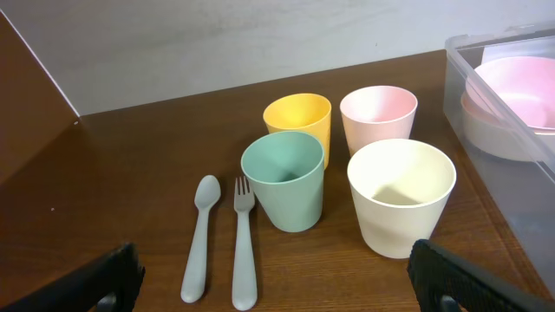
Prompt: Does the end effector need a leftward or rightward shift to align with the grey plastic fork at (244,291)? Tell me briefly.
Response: With the gripper as reference, the grey plastic fork at (244,291) sits to the left.

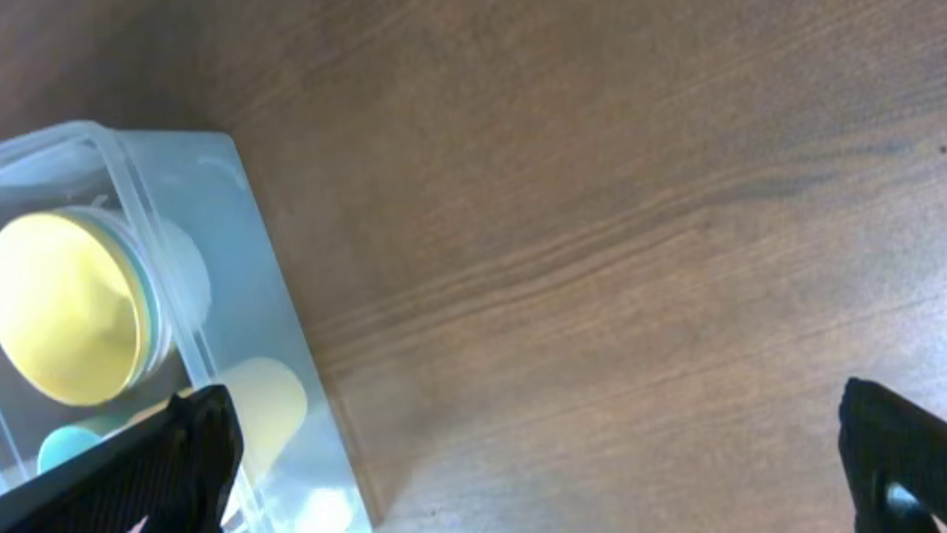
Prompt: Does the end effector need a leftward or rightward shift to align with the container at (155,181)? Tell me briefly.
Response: With the gripper as reference, the container at (155,181) sits to the left.

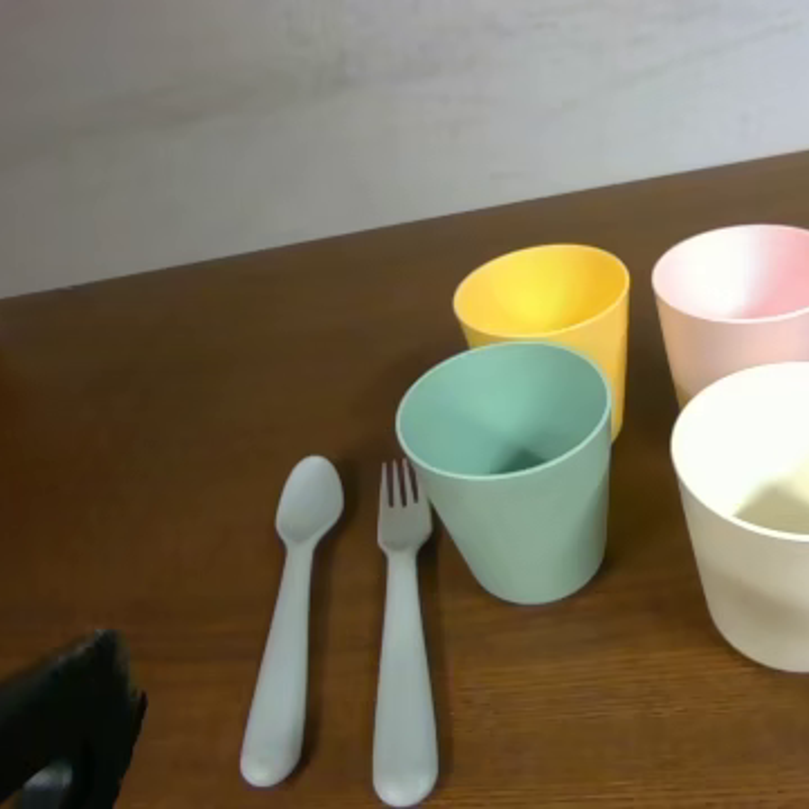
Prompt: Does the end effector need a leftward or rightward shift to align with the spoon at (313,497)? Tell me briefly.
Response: With the gripper as reference, the spoon at (313,497) sits to the left.

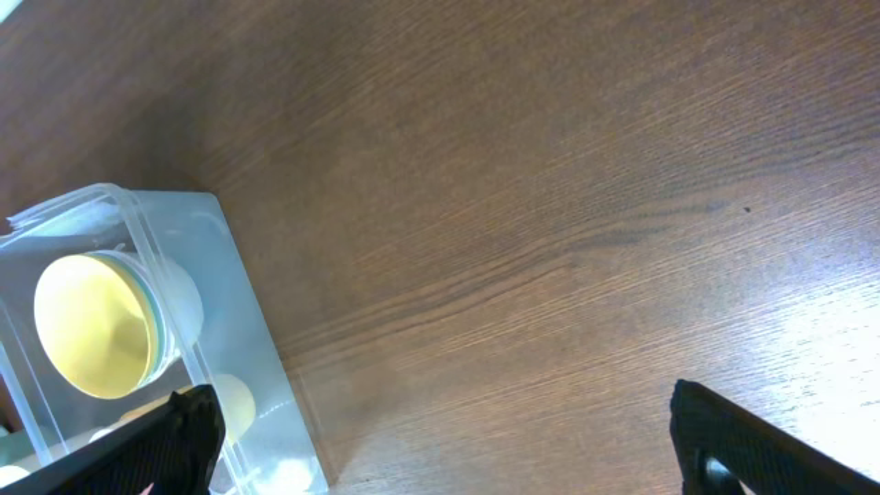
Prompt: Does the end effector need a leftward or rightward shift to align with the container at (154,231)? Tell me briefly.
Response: With the gripper as reference, the container at (154,231) sits to the left.

